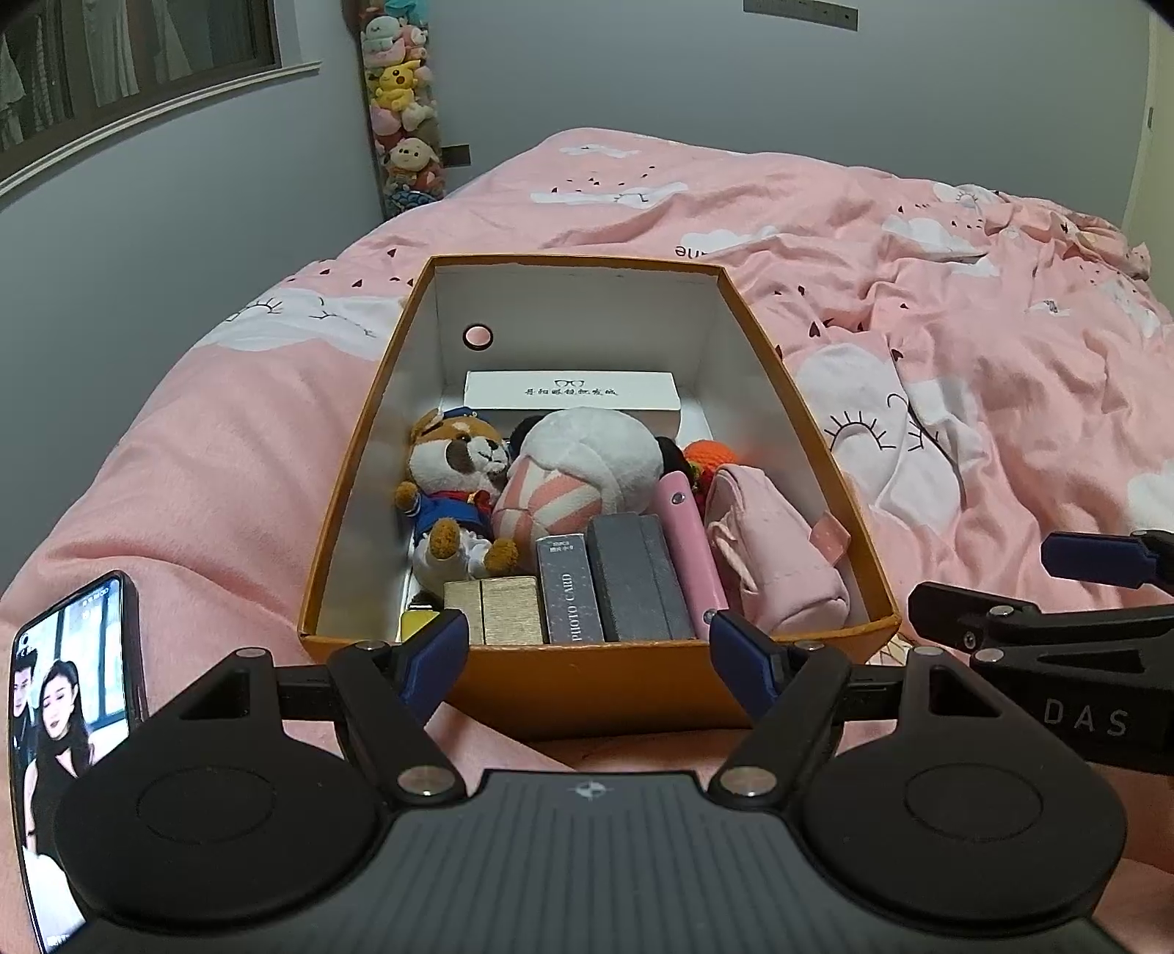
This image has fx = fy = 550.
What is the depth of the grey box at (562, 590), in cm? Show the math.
Real size ≈ 2.4 cm
Endpoints: (542, 594), (593, 586)
Apparent size = sqrt((593 - 542)^2 + (594 - 586)^2) = 52 px
Depth = focal length * real size / apparent size = 550 * 2.4 / 52 = 25.4 cm
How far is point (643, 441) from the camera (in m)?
0.319
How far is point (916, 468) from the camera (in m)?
0.373
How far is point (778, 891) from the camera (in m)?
0.041
